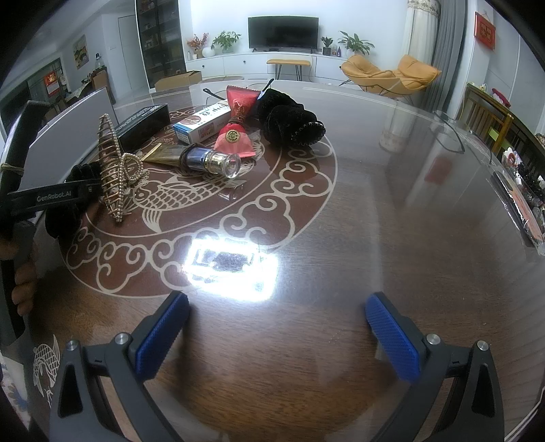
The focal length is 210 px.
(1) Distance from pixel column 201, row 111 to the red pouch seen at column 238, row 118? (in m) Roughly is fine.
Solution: approximately 0.07 meters
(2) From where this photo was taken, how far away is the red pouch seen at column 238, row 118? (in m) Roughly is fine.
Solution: approximately 0.19 meters
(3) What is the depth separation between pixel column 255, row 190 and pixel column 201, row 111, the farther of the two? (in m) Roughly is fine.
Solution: approximately 0.06 meters
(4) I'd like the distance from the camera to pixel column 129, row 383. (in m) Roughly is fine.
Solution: approximately 0.04 meters
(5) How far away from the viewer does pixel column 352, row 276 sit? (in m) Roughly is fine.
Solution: approximately 0.12 meters
